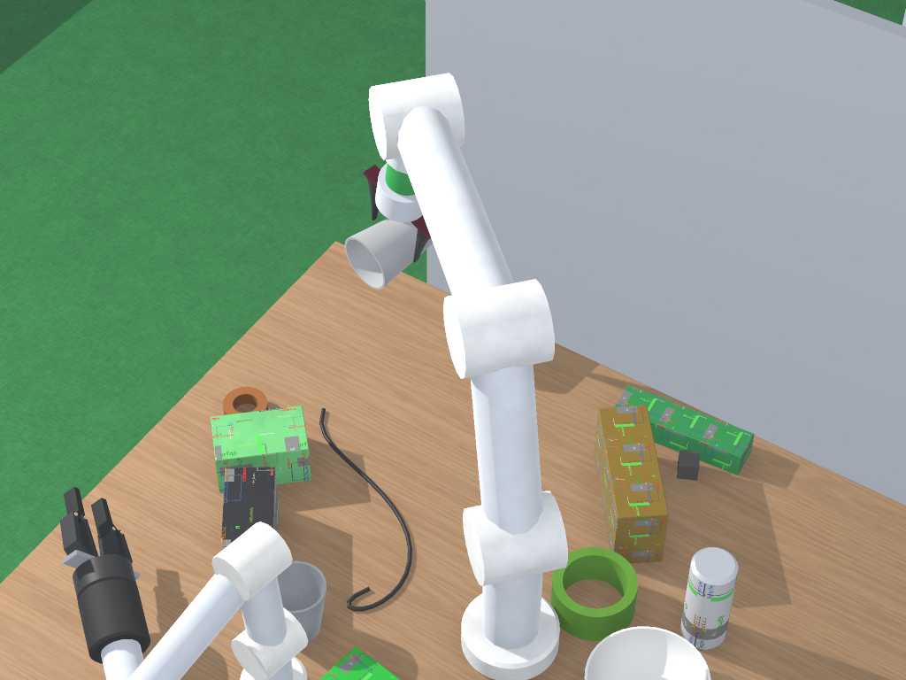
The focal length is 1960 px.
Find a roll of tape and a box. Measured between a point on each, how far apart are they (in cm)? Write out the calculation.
Roll of tape: at (602, 571), depth ≈ 232.2 cm
Box: at (631, 483), depth ≈ 232.0 cm
Gap in the image plane ≈ 10.9 cm
Depth gap = 232.2 - 232.0 = 0.2 cm
Distance = sqrt(gap in the image plane^2 + depth gap^2) = sqrt(10.9^2 + 0.2^2) = 10.9 cm
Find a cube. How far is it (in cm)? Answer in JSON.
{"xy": [688, 465], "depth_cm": 242.5}
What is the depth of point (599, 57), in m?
2.574
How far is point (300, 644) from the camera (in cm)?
214.5
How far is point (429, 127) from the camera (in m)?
2.216
